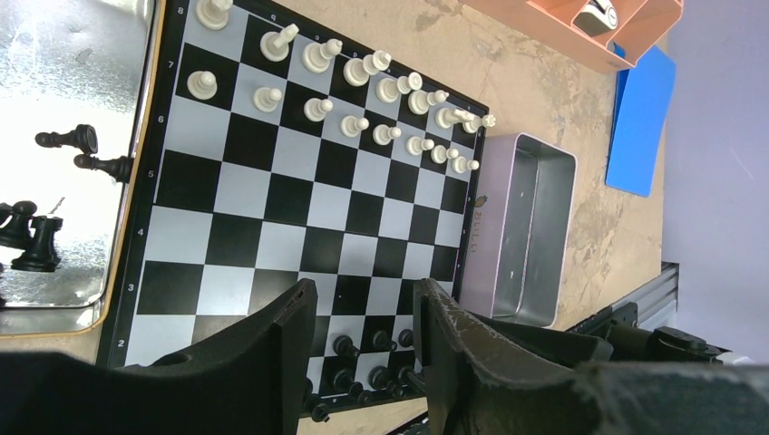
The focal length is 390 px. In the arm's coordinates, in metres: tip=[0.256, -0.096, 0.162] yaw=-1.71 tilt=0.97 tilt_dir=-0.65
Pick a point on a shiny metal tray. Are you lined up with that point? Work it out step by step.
Shiny metal tray: pixel (73, 41)
Where the gripper would land, going straight down: (257, 253)
Offset right in the image: about -0.095 m
Offset up in the image: about 0.117 m
Image right, in the arm's axes = (cos(yaw), sin(yaw)) = (cos(-1.71), sin(-1.71)) = (-0.139, -0.990)
Image up, in the arm's axes = (-sin(yaw), cos(yaw)) = (0.990, -0.139)
Move = offset right * image right + offset up * image up = -0.095 * (-0.139, -0.990) + 0.117 * (0.990, -0.139) = (0.129, 0.078) m
Goal = tip + move = (0.256, -0.096) + (0.129, 0.078) = (0.385, -0.018) m
Length of the move = sqrt(0.129^2 + 0.078^2) = 0.151 m
Lined up (within 0.02 m)? 0.151 >= 0.02, so no
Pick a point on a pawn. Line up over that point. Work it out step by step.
Pawn: pixel (385, 133)
Where the gripper would land, going straight down: (257, 253)
Offset right in the image: about 0.096 m
Offset up in the image: about 0.089 m
Image right, in the arm's axes = (cos(yaw), sin(yaw)) = (cos(-1.71), sin(-1.71)) = (-0.139, -0.990)
Image up, in the arm's axes = (-sin(yaw), cos(yaw)) = (0.990, -0.139)
Move = offset right * image right + offset up * image up = 0.096 * (-0.139, -0.990) + 0.089 * (0.990, -0.139) = (0.075, -0.107) m
Goal = tip + move = (0.256, -0.096) + (0.075, -0.107) = (0.331, -0.203) m
Length of the move = sqrt(0.075^2 + (-0.107)^2) = 0.131 m
Lined up already (within 0.02 m)? 0.131 >= 0.02, so no
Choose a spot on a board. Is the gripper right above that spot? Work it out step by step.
Board: pixel (276, 201)
Where the gripper would land, going straight down: (257, 253)
Offset right in the image: about 0.011 m
Offset up in the image: about 0.035 m
Image right, in the arm's axes = (cos(yaw), sin(yaw)) = (cos(-1.71), sin(-1.71)) = (-0.139, -0.990)
Image up, in the arm's axes = (-sin(yaw), cos(yaw)) = (0.990, -0.139)
Move = offset right * image right + offset up * image up = 0.011 * (-0.139, -0.990) + 0.035 * (0.990, -0.139) = (0.033, -0.016) m
Goal = tip + move = (0.256, -0.096) + (0.033, -0.016) = (0.289, -0.112) m
Length of the move = sqrt(0.033^2 + (-0.016)^2) = 0.037 m
Lined up (within 0.02 m)? 0.037 >= 0.02, so no
